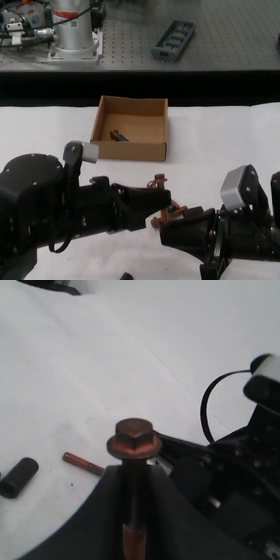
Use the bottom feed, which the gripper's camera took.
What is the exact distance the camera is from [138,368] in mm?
596

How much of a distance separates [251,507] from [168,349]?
23.52 inches

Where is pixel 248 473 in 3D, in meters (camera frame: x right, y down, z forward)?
(0.064, 0.032, 0.176)

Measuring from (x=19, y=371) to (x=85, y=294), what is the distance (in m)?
0.463

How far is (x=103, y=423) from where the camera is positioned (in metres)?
0.377

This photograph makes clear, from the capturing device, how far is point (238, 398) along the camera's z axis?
68.7cm

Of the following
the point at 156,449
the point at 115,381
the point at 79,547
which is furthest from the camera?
the point at 115,381

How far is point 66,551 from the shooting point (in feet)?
0.207

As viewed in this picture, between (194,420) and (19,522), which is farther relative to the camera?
(194,420)

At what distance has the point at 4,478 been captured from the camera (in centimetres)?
21.9

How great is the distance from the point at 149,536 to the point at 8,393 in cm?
24.9

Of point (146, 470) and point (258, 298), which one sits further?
point (258, 298)

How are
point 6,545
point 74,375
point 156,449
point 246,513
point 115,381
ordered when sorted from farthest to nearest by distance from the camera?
point 115,381
point 74,375
point 6,545
point 246,513
point 156,449

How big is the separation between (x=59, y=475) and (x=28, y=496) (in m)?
0.039

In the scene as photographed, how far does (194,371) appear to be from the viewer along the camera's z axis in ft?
2.323

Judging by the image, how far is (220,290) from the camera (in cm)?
63.5

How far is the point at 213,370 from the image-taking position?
0.691 m

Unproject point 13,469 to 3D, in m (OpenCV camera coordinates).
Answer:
(-0.101, 0.039, 0.229)

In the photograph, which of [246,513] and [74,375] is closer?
[246,513]

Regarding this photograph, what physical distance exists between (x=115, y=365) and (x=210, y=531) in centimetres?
48.3

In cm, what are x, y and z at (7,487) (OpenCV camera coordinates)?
(-10.0, 5.1, 21.8)

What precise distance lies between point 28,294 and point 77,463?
36.2cm

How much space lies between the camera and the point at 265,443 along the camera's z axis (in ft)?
0.635
